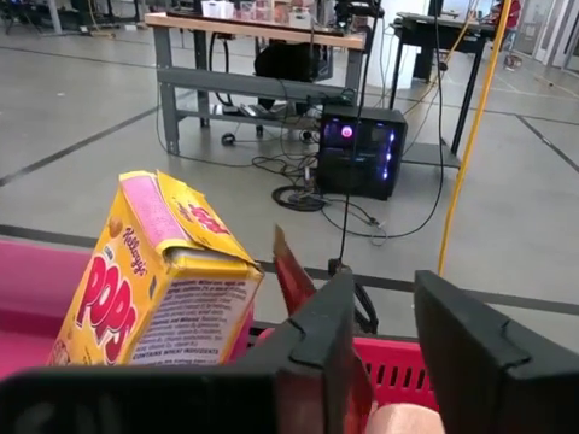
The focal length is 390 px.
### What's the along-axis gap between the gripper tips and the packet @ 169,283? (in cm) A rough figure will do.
About 2 centimeters

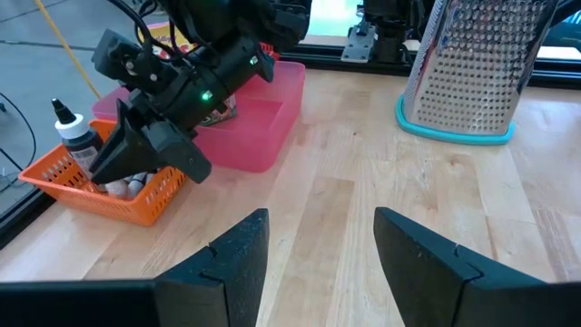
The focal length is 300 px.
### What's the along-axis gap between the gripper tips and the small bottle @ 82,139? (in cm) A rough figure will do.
About 21 centimeters

